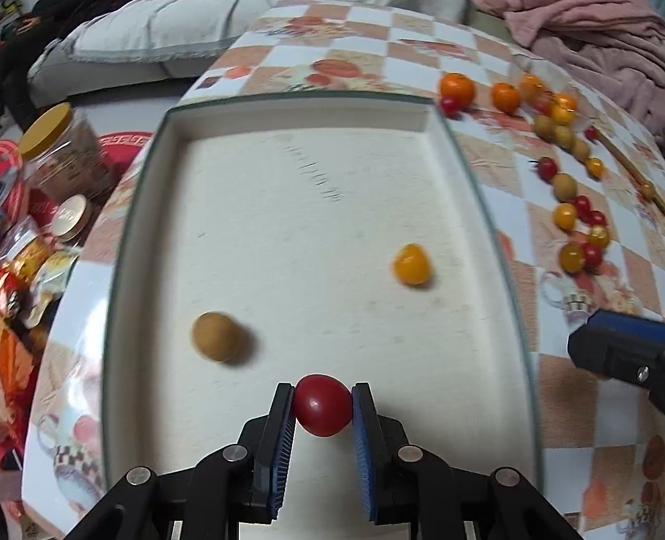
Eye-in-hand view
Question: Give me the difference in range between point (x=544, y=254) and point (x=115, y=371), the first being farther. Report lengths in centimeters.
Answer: 8.1

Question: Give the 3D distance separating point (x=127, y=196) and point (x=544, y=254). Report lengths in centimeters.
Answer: 32.1

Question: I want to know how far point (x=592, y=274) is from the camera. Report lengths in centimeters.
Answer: 20.1

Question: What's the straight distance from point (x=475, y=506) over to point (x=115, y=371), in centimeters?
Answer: 15.8

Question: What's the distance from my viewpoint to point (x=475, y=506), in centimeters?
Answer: 5.7

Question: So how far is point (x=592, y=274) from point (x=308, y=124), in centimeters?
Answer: 26.3

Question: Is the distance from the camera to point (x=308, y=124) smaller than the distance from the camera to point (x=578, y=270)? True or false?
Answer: False

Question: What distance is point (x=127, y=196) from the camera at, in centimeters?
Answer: 20.6

